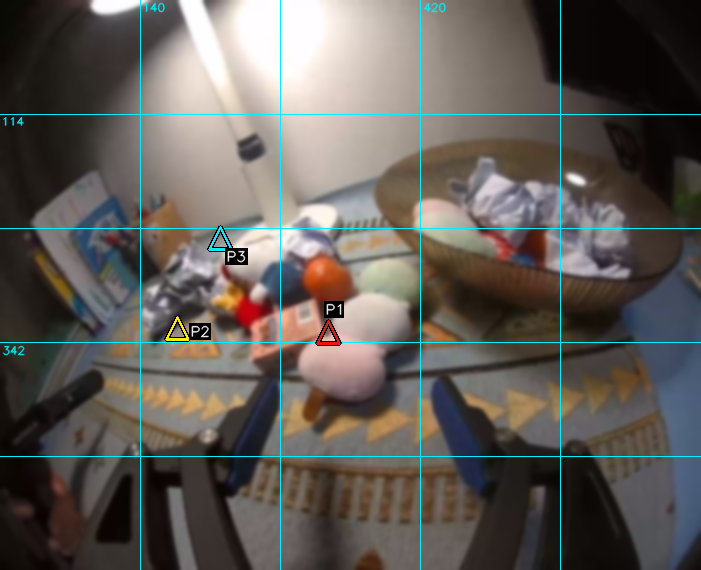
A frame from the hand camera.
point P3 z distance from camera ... 0.44 metres
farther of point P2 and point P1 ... point P2
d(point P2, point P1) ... 0.21 metres
